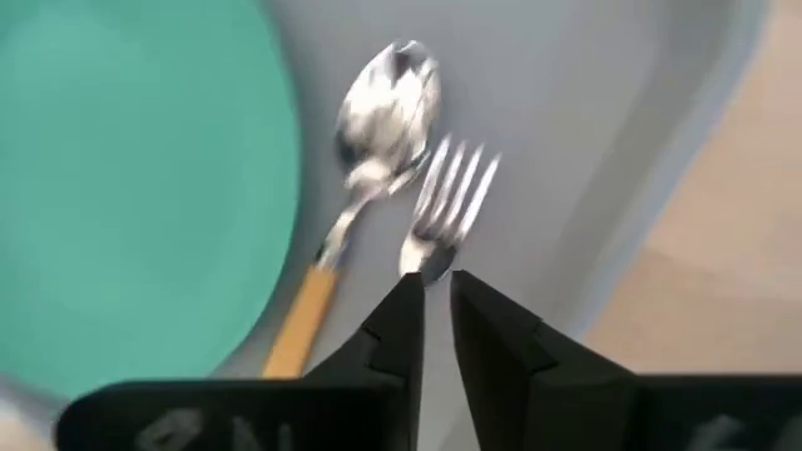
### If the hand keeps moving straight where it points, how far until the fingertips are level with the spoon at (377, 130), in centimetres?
7.2 cm

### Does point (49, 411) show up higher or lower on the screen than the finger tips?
Lower

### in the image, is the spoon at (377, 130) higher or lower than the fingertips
Higher

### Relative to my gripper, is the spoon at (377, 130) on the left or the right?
Left

